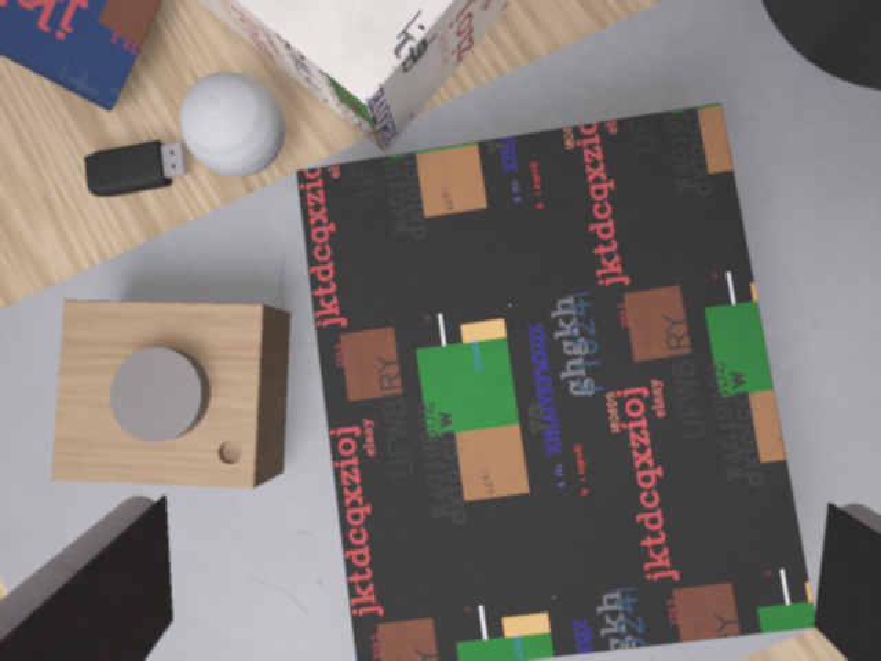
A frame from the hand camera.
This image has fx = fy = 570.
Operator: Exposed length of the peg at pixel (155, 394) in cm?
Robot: ~0.7 cm.
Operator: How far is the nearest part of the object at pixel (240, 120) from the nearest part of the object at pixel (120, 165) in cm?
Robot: ~1.3 cm.
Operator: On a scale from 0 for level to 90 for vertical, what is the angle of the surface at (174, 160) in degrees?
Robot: ~1°.
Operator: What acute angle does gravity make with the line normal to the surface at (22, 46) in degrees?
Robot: ~41°.
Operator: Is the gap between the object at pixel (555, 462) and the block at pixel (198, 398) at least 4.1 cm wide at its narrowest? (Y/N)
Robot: N.
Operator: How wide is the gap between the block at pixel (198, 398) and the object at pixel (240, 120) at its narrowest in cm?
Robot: ~5.4 cm.
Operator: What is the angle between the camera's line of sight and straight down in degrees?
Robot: ~5°.
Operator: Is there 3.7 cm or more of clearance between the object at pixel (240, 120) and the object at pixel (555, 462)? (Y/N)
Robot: N.
